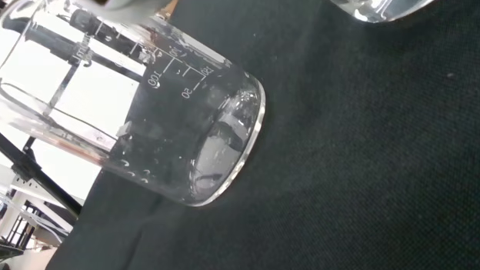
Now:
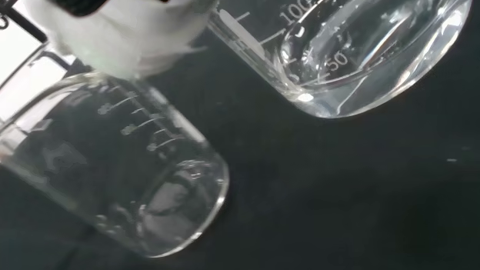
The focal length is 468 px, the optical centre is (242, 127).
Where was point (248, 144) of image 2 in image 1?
[282, 61]
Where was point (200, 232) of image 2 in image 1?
[241, 164]
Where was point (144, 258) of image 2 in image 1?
[196, 207]
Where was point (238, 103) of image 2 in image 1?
[272, 29]
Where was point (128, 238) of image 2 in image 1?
[165, 185]
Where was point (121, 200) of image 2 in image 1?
[141, 140]
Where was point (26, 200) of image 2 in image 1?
[114, 196]
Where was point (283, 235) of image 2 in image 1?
[318, 133]
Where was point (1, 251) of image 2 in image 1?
[95, 247]
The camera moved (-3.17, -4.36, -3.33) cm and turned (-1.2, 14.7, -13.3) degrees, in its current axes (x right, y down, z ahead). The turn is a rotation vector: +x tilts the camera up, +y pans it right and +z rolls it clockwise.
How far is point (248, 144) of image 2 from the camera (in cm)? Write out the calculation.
Same point in image 1: (282, 61)
Lens distortion: small
Without the rotation = (282, 61) rotated by (1.2, -14.7, 13.3) degrees = (178, 48)
Shift in y = 48 - 144 = -96 px
Pixels from centre = 48 - 127 = -79 px
Depth = (focal length * move down - pixels from centre * move ahead) / shift = (468 * (-4.36) - (-79) * (-3.33)) / (-96) = (-2040.48 - 263.07) / (-96) = -2303.55 / (-96) = 24.0 cm
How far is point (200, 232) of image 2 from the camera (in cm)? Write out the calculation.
Same point in image 1: (241, 164)
Lens distortion: small
Without the rotation = (241, 164) rotated by (1.2, -14.7, 13.3) degrees = (112, 140)
Shift in y = 140 - 232 = -92 px
Pixels from centre = 140 - 127 = 13 px
Depth = (focal length * move down - pixels from centre * move ahead) / shift = (468 * (-4.36) - 13 * (-3.33)) / (-92) = (-2040.48 - (-43.29)) / (-92) = -1997.19 / (-92) = 21.7 cm
